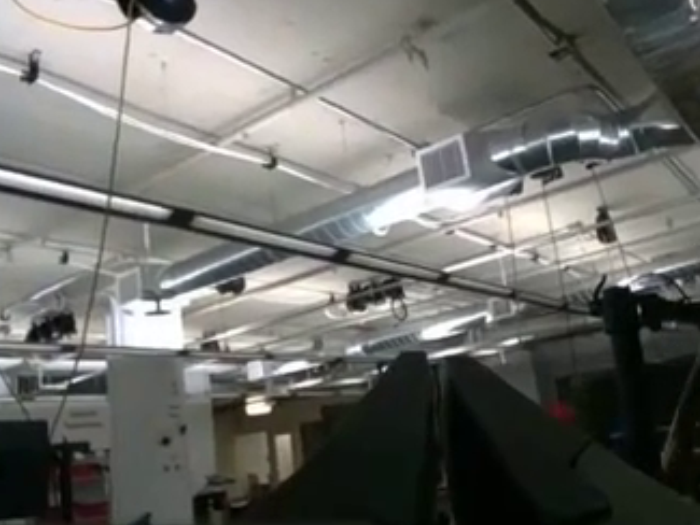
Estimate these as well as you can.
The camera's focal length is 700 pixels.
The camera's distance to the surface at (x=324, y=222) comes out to 4.0 meters.
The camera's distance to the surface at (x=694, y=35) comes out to 2.5 meters.
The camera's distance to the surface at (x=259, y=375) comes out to 4.8 meters.
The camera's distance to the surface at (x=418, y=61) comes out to 3.0 meters.
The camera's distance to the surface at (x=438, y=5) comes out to 2.7 meters.
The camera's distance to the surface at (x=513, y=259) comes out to 4.9 meters.
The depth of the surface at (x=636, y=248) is 4.8 meters.
